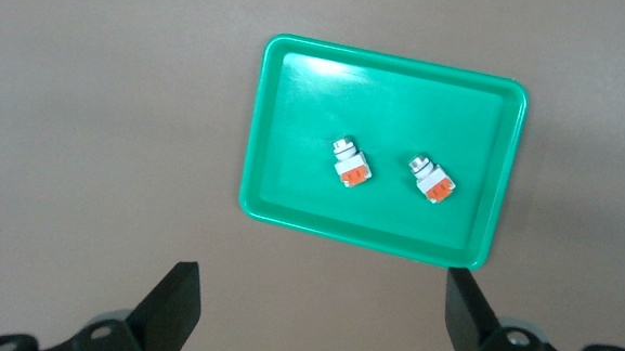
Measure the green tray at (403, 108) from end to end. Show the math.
Real size: about 33.8 cm
Opposite edges: (251, 127), (508, 179)
Size in pixels = sqrt((508 - 251)^2 + (179 - 127)^2) = 262 px
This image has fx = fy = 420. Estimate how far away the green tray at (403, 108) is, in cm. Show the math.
Depth = focal length * real size / size in pixels = 420 * 33.8 / 262 = 54.2 cm
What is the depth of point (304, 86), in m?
0.566
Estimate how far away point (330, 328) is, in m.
0.606
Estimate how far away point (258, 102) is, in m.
0.553
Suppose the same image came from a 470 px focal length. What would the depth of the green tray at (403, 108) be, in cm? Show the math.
Depth = focal length * real size / size in pixels = 470 * 33.8 / 262 = 60.6 cm
